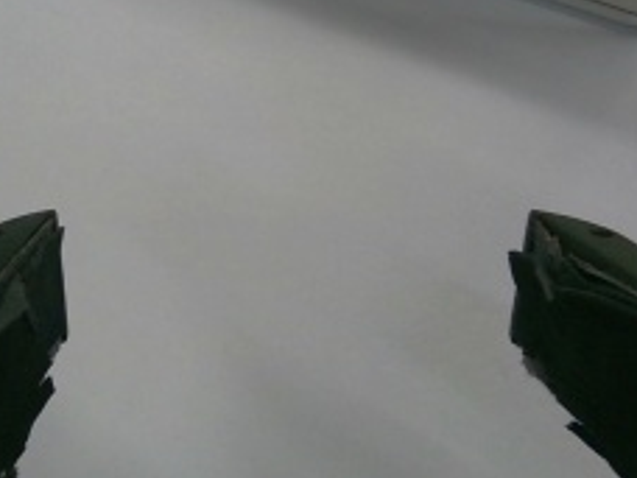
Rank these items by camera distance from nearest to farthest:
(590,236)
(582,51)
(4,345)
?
1. (4,345)
2. (590,236)
3. (582,51)

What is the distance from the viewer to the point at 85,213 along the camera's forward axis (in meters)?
0.212

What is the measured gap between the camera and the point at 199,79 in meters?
0.233

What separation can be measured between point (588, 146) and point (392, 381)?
0.333ft

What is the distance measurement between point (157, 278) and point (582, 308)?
14.6cm

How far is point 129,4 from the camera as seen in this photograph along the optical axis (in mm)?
251

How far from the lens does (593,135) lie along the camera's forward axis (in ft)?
0.697

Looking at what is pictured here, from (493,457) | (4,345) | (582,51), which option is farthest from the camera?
(582,51)

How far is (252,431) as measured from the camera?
0.594ft

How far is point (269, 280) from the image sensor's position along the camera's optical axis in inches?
7.83

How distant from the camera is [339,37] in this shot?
0.772 ft

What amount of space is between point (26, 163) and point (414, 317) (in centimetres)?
15.4

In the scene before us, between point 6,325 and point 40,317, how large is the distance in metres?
0.010

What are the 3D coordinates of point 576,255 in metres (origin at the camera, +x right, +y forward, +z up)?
(0.035, 0.088, -0.002)

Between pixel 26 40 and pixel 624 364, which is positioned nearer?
pixel 624 364

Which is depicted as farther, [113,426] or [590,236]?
[113,426]

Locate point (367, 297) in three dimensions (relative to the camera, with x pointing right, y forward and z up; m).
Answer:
(0.014, 0.195, -0.018)

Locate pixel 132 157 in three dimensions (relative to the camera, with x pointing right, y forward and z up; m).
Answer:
(-0.070, 0.221, 0.030)

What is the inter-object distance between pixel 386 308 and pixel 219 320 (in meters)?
0.053

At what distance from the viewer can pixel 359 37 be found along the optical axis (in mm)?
235

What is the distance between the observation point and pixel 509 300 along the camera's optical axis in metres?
0.193

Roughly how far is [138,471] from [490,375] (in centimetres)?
10.7

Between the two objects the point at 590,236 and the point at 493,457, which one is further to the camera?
the point at 493,457
